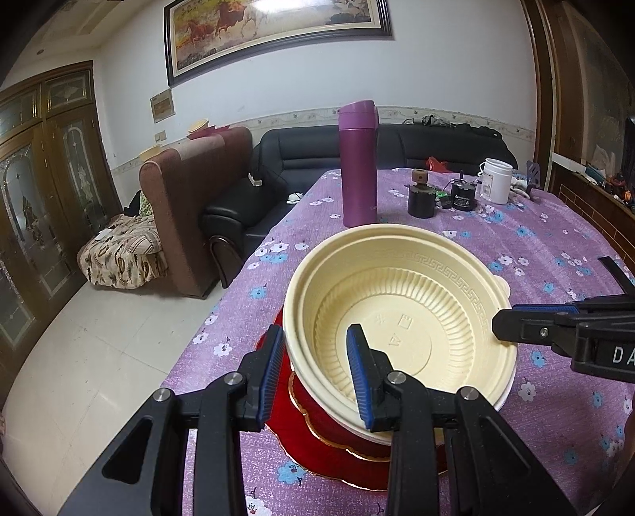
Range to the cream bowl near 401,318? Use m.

0.174

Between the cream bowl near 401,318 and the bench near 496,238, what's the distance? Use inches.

13.9

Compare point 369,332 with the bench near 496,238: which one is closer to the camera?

point 369,332

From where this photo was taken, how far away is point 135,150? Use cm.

195.7

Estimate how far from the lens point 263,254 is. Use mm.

383

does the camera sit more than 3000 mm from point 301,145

No.

